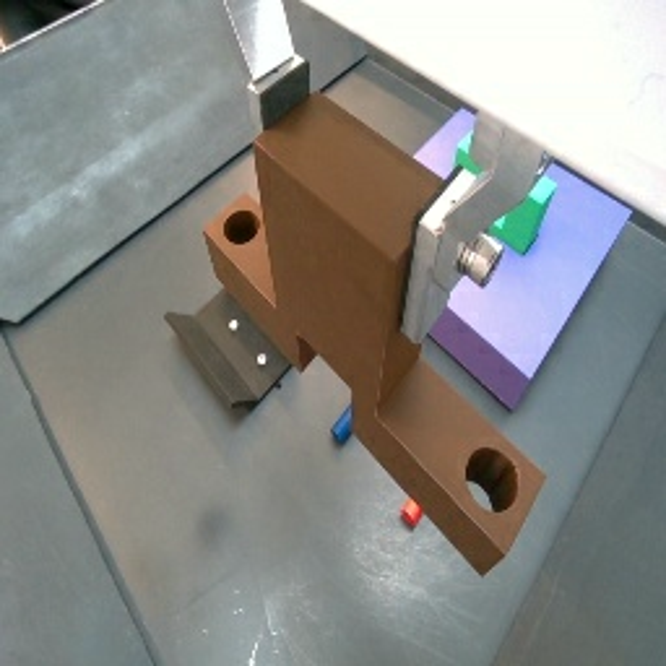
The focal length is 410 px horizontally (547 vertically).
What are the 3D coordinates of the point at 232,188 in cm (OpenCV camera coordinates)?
(-13.3, -15.4, 57.9)

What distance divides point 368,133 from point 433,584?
31.4 centimetres

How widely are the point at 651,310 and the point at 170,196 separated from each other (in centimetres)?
61.0

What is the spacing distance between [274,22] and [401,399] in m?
0.11

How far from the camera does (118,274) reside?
1.693 ft

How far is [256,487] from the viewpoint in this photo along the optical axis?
39.0 centimetres

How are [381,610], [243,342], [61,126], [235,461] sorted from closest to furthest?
1. [381,610]
2. [235,461]
3. [243,342]
4. [61,126]

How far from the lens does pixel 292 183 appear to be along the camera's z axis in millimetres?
123

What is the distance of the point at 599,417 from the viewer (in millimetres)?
408

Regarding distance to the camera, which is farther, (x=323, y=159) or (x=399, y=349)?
(x=399, y=349)

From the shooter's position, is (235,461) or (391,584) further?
(235,461)

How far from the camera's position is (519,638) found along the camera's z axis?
31.6 cm

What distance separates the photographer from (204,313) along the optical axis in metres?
0.47

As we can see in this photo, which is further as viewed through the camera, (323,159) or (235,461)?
(235,461)

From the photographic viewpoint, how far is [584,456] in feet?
1.29

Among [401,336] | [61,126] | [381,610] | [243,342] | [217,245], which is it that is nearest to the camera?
[401,336]

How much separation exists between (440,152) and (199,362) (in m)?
0.35

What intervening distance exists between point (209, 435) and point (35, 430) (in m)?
0.18

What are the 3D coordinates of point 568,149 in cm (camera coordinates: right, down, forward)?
(4.0, -2.3, 6.6)

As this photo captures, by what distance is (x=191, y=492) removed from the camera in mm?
390

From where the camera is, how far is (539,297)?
0.41 meters

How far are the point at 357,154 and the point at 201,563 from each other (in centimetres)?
33.1

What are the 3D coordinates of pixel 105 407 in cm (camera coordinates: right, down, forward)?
(-23.7, 6.0, 43.3)
